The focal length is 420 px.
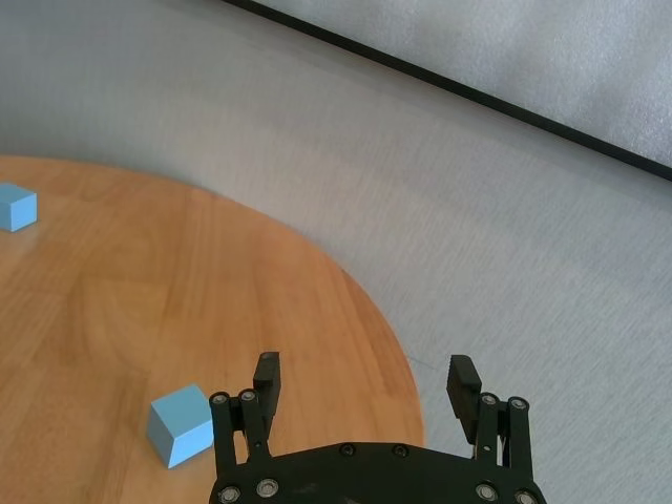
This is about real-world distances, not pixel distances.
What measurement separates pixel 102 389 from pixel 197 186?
37.8 cm

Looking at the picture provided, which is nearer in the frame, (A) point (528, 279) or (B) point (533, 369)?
(A) point (528, 279)

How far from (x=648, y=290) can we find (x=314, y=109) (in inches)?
17.98

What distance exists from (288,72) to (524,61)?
0.873ft

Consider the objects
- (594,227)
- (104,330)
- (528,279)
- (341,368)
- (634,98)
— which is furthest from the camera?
(528,279)

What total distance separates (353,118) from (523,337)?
1.196ft

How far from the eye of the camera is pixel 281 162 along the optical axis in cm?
55.3

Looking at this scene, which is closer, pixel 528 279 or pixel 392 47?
pixel 392 47

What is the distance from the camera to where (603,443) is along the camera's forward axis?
1.909 feet

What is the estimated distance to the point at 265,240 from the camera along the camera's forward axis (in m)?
0.53

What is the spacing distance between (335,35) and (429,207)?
227 millimetres

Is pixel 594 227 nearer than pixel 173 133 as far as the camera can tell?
Yes

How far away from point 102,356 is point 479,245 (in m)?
0.42

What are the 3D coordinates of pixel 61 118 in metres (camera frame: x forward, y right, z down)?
(0.622, -0.416, -0.207)

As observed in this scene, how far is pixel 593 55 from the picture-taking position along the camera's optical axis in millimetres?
397

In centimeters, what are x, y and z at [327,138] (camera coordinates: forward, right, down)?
(52.4, -1.1, -14.7)

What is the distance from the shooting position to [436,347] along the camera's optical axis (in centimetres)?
59.5

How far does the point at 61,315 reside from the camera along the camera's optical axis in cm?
31.9

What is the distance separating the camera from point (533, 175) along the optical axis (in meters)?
0.47

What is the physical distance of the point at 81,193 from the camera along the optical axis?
47.6 cm

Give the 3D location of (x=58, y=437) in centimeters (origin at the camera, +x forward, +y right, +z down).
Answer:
(24.3, -16.4, 10.8)

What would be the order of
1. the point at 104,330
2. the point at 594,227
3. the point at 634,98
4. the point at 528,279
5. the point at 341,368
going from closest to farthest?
the point at 104,330, the point at 341,368, the point at 634,98, the point at 594,227, the point at 528,279

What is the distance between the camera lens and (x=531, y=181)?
1.563 feet
